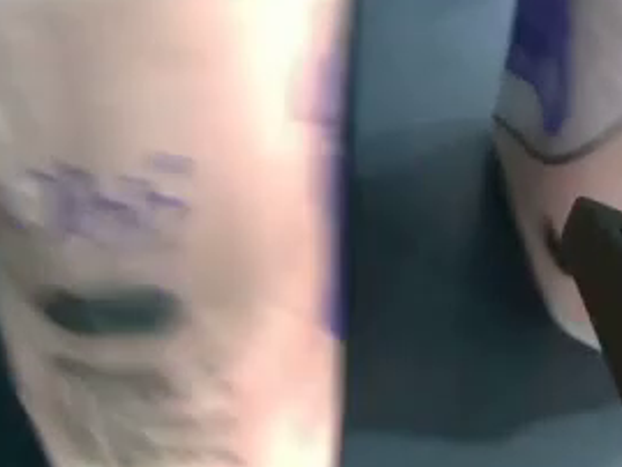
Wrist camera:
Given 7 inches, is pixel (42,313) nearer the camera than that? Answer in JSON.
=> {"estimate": true}
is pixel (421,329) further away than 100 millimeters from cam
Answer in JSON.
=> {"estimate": true}
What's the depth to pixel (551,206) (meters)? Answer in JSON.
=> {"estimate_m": 0.263}
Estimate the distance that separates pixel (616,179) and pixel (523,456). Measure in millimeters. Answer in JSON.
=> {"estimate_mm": 93}
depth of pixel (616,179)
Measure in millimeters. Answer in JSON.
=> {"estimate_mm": 227}
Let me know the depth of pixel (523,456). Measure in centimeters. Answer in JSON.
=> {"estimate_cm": 25.2}
